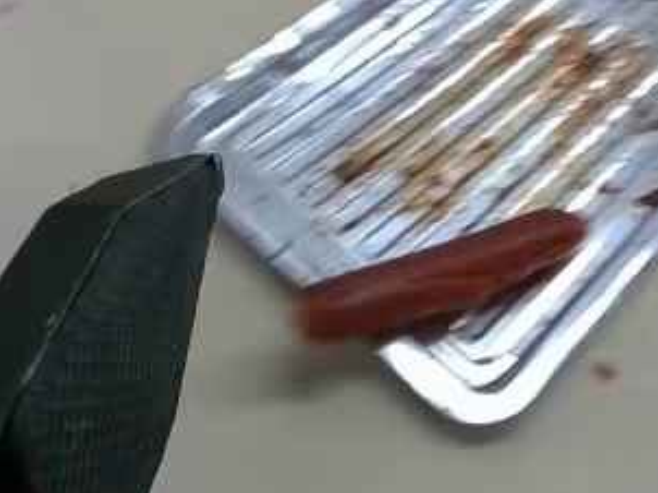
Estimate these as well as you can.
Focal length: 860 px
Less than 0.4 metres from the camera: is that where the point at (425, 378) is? yes
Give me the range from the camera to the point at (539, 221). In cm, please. That's 24.0 centimetres.
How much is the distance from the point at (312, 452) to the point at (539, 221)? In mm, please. Just about 89 millimetres.
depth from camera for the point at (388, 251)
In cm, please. Looks like 24.5 centimetres.
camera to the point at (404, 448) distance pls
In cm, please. 20.7 centimetres, roughly.
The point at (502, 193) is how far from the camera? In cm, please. 25.9 centimetres from the camera.
